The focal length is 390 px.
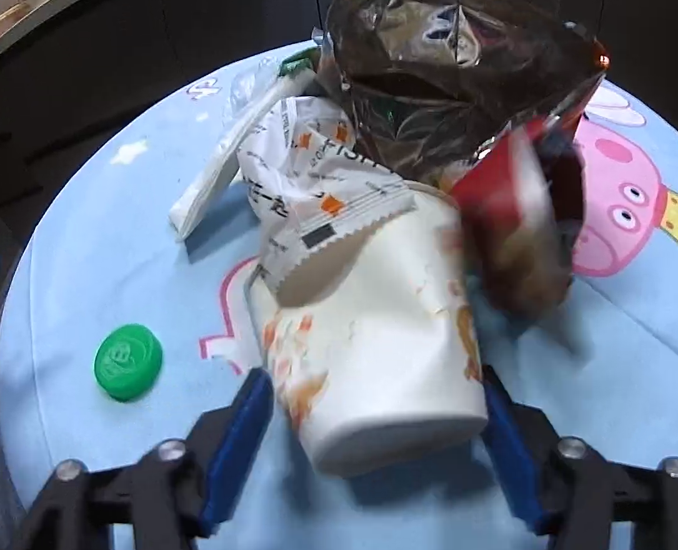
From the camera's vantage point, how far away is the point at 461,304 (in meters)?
0.104

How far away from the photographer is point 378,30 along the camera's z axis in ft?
0.347

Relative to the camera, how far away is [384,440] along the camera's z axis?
0.288 feet

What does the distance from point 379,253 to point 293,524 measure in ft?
0.309

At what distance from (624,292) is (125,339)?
0.233 m

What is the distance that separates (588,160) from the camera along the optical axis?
0.664ft

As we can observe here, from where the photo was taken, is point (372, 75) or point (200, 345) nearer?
point (372, 75)

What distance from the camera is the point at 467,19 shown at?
3.84 inches

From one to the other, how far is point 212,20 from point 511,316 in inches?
34.11

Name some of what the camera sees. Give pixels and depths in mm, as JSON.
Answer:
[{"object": "tipped-over paper cup", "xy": [373, 334], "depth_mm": 100}, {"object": "brown foil bag", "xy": [453, 78], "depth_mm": 103}]

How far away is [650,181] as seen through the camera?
18.2 centimetres

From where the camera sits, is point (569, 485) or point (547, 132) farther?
point (547, 132)

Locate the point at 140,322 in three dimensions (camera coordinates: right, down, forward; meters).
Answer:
(-0.101, 0.024, 0.176)

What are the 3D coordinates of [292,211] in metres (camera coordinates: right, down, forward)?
(-0.015, -0.020, 0.120)

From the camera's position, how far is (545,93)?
0.100 meters

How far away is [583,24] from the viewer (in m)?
0.633

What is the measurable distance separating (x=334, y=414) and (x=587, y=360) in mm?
107

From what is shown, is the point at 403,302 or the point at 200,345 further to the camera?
the point at 200,345
